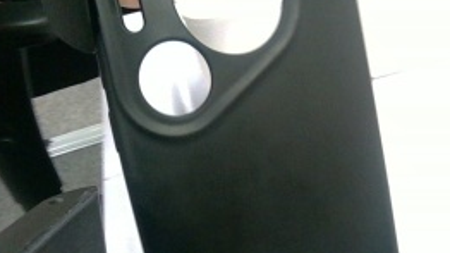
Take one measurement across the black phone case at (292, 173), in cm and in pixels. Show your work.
Real size ≈ 6.2 cm
Opposite edges: (133, 200), (382, 158)
Size in the image = √((382 - 133)² + (200 - 158)²) = 253 px
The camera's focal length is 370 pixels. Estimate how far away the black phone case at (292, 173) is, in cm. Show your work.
Depth = focal length × real size / size in the image = 370 × 6.2 / 253 = 9.1 cm
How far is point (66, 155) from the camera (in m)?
1.421
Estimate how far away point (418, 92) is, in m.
0.308
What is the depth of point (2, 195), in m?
1.401
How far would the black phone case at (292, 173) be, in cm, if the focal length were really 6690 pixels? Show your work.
Depth = focal length × real size / size in the image = 6690 × 6.2 / 253 = 163.9 cm
